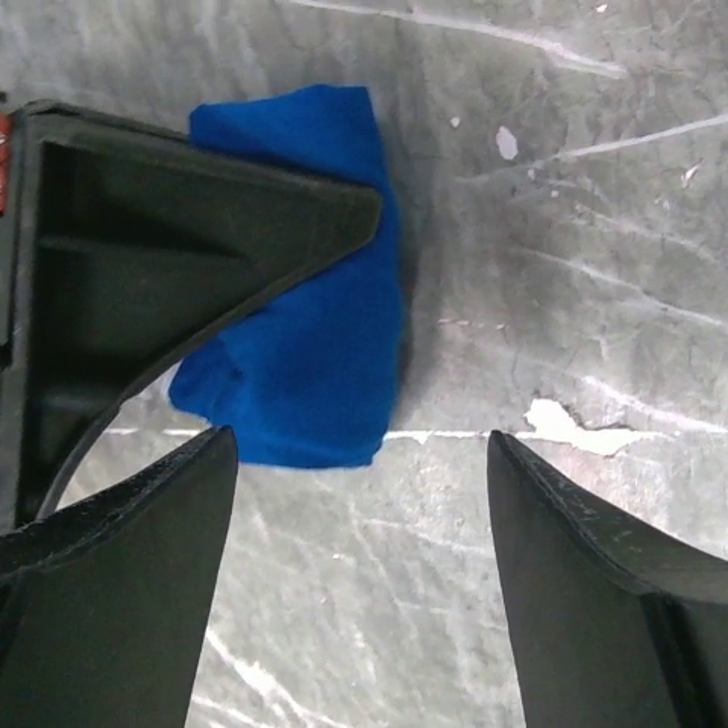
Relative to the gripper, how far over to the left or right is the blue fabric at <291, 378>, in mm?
20 mm left
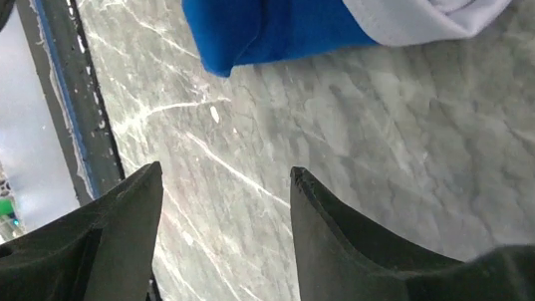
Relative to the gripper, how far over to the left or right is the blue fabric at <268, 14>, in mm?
15 mm right
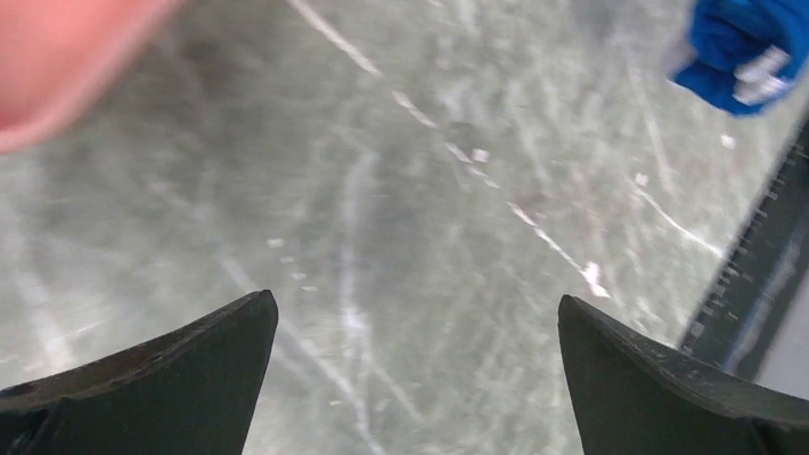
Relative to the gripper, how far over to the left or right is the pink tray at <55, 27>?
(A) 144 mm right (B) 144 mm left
(B)
